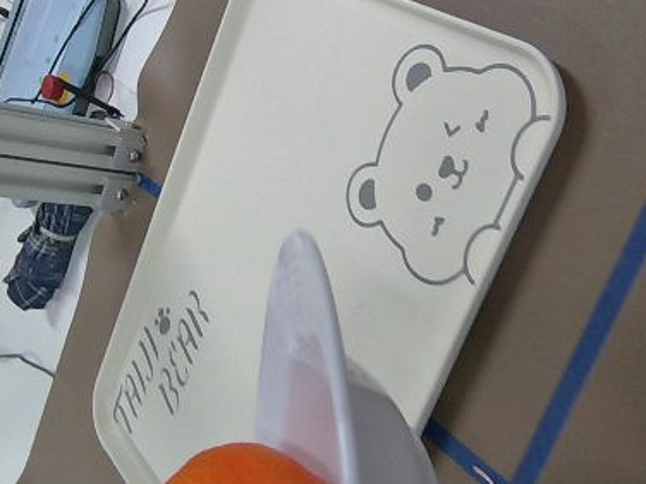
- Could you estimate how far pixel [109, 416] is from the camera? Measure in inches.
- around 24.0 in
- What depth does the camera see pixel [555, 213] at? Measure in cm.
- around 36.0 cm
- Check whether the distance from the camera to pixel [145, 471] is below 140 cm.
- yes
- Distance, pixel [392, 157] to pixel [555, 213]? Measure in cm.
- around 10.0 cm
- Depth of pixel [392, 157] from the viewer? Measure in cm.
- around 42.7 cm
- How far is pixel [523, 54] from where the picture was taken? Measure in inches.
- around 14.5 in
